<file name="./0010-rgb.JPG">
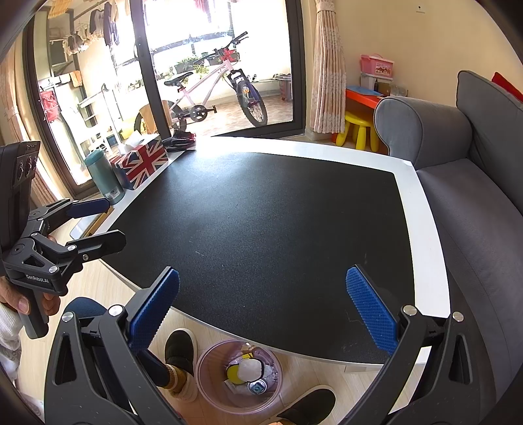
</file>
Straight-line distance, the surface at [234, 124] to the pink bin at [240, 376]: 67 inches.
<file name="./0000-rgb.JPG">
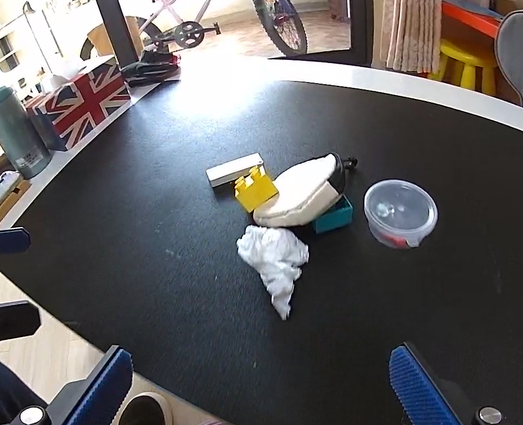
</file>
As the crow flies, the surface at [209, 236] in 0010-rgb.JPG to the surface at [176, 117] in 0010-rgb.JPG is 61 inches.
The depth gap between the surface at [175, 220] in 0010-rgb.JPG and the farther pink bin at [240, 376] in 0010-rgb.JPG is 3 inches.
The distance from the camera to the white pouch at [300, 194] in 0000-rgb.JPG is 9 inches.
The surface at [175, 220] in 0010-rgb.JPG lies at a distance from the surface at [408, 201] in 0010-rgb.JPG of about 20 inches.
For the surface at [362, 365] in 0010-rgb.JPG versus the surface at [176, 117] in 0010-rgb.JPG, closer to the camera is the surface at [362, 365] in 0010-rgb.JPG.
